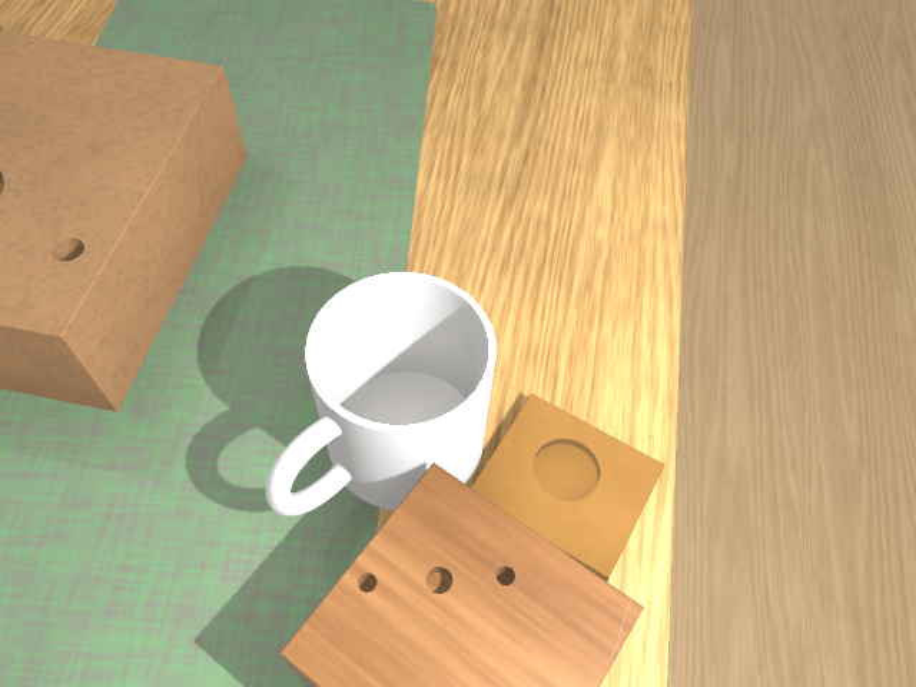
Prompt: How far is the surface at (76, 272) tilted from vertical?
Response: 90 deg

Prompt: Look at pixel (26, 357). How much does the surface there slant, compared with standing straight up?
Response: 0 deg

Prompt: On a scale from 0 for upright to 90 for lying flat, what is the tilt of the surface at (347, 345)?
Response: 0 deg

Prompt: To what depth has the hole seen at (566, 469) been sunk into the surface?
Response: 6 mm

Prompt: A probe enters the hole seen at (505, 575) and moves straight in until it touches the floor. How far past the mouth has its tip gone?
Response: 13 mm

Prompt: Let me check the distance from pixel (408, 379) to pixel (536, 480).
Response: 85 mm

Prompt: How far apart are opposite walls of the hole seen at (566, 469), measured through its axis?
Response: 32 mm

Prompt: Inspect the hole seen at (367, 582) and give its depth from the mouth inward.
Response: 9 mm

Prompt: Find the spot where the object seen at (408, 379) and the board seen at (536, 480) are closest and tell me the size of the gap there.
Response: 4 mm

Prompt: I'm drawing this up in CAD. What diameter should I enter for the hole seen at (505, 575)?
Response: 7 mm

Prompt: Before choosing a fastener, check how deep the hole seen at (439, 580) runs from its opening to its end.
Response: 7 mm

